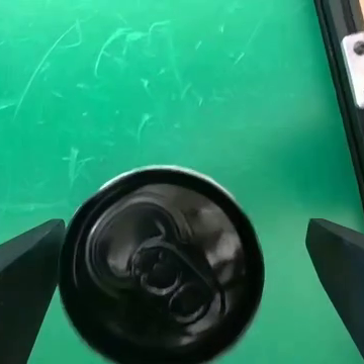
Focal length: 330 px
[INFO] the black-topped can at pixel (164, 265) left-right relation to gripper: Left
